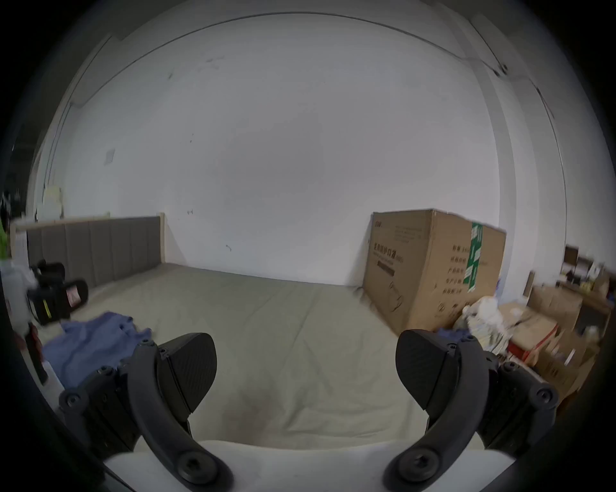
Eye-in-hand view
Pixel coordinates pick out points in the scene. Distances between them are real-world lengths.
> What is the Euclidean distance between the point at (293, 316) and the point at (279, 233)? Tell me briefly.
Looks like 57.6 centimeters.
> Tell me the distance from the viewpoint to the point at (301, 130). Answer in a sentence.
It's about 103.2 centimeters away.
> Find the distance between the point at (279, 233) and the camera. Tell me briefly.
Close to 113.2 centimeters.
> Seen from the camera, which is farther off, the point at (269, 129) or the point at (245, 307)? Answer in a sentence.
The farther one is the point at (269, 129).
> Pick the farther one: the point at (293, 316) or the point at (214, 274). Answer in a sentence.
I think the point at (214, 274).
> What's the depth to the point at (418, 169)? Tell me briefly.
106.9 centimeters from the camera.
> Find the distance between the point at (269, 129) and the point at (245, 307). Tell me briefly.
roughly 107.6 centimeters
